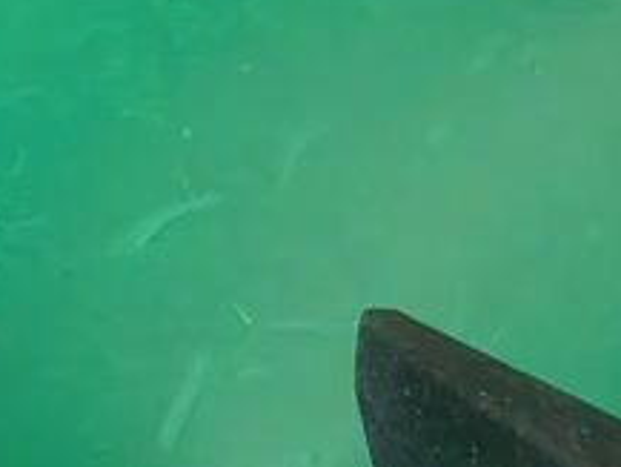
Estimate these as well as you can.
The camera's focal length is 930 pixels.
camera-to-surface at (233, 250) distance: 313 mm
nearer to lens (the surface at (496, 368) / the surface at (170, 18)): The surface at (496, 368)
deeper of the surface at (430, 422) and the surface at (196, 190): The surface at (196, 190)
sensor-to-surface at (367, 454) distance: 310 mm
